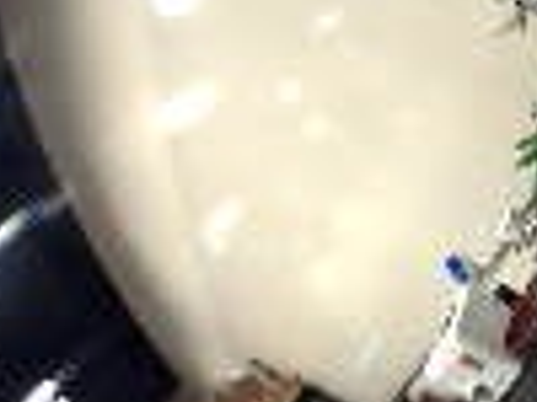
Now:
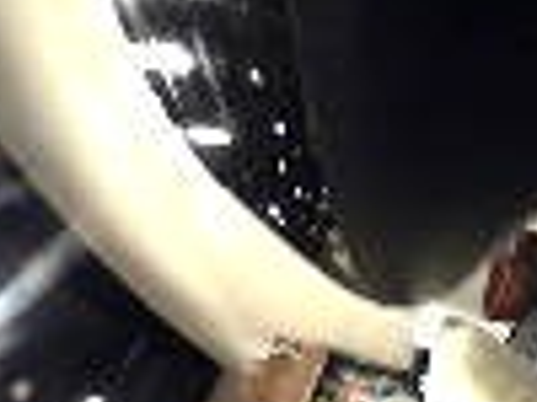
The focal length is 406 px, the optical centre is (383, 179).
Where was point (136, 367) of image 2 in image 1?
[96, 361]
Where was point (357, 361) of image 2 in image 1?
[331, 399]
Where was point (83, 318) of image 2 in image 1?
[54, 292]
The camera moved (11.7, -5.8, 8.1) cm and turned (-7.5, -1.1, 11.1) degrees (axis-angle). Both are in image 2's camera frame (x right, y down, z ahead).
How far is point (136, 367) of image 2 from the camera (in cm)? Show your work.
In image 1: (96, 361)
Lens distortion: too large to triangulate
Depth by eye ≈ 430.5 cm
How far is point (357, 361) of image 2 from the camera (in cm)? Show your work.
In image 1: (331, 399)
Lens distortion: too large to triangulate
Depth by eye ≈ 255.2 cm
